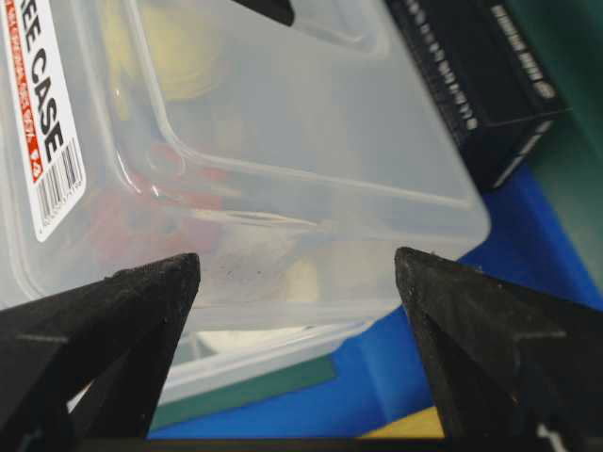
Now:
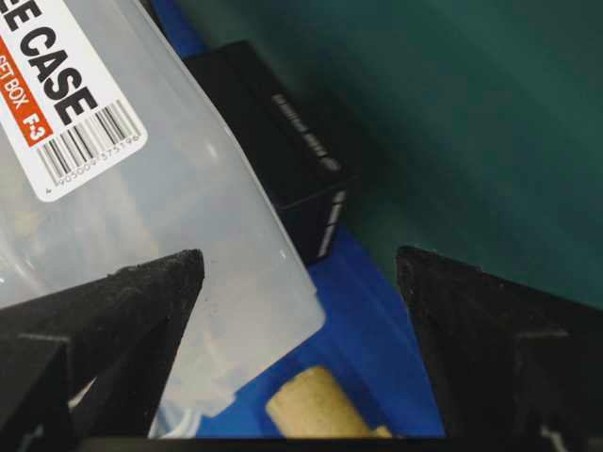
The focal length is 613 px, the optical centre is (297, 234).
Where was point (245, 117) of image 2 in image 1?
[459, 24]
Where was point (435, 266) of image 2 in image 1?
on the gripper
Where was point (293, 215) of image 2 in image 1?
[493, 136]
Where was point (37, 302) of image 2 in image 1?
on the gripper
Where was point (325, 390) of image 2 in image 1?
hidden
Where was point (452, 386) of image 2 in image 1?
on the gripper
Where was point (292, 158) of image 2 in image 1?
[504, 77]
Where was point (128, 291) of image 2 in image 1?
on the gripper
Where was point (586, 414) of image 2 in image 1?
on the gripper
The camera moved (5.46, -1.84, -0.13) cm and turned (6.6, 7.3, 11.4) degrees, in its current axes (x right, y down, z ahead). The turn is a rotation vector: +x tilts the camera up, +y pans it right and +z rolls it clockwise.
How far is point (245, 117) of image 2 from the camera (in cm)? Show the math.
Match in image 1: (459, 24)
Lens distortion: small
Corrected for the turn = (459, 24) rotated by (-6.6, -7.3, -11.4) degrees = (339, 85)
Shift in x = 339 - 245 = 94 px
Pixels from centre = 339 - 297 = 42 px
Depth = (focal length · move right - pixels from centre · move ahead) / shift = (613 · 5.46 - 42 · (-0.13)) / 94 = (3346.98 - (-5.46)) / 94 = 3352.44 / 94 = 35.7 cm
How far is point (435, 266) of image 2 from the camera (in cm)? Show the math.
Match in image 1: it moves with the camera, so can't triangulate
Depth by eye ≈ 13.1 cm
